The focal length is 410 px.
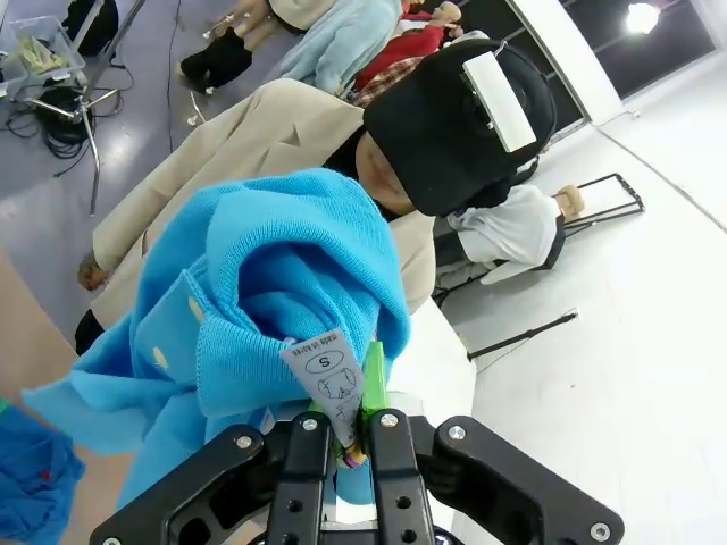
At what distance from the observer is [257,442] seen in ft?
0.31

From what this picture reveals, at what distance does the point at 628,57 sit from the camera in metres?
3.59

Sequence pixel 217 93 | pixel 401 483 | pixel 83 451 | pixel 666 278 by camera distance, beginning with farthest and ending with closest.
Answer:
pixel 217 93 > pixel 666 278 > pixel 83 451 > pixel 401 483

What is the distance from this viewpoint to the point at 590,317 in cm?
217.3

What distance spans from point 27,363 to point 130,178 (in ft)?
4.88

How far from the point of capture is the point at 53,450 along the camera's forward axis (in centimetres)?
43.5

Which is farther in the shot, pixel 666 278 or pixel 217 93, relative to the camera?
pixel 217 93

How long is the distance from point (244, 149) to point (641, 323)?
2.12 meters

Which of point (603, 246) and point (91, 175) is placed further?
point (603, 246)

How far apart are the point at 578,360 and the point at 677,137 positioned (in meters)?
2.28

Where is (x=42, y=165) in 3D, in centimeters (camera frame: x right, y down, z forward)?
(-146.6, -51.7, 138.8)

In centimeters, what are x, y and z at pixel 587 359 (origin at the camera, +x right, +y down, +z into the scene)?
(117.4, 42.5, 196.8)

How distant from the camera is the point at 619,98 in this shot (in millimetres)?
3928

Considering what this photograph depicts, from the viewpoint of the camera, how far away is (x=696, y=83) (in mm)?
2870

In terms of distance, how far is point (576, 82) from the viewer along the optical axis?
13.305 feet

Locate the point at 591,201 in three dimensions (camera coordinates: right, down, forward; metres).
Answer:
(1.823, -0.643, 3.000)

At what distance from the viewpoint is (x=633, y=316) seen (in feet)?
6.28

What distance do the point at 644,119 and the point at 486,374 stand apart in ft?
10.08

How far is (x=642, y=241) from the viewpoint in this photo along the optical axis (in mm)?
2258

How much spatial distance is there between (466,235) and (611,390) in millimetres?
1293

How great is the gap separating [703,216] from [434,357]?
1984mm

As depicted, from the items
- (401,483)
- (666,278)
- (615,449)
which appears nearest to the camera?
(401,483)
